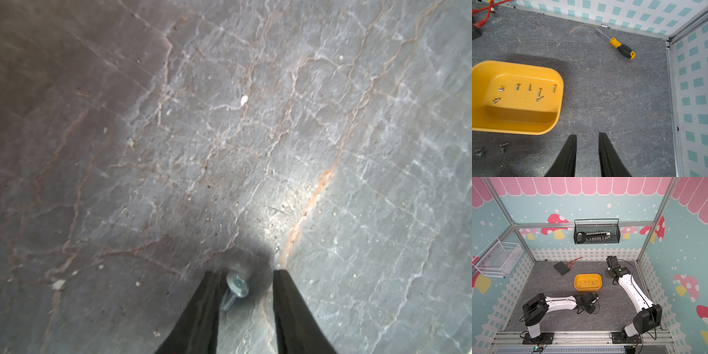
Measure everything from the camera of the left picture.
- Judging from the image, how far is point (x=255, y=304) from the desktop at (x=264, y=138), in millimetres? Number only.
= 79
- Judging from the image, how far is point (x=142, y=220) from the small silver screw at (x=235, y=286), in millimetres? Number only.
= 51
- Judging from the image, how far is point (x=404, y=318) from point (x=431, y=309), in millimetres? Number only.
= 20
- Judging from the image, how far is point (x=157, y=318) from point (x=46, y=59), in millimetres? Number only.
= 112
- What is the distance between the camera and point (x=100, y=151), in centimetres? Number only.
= 8.4
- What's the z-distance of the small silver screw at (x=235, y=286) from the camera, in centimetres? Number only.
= 9.5
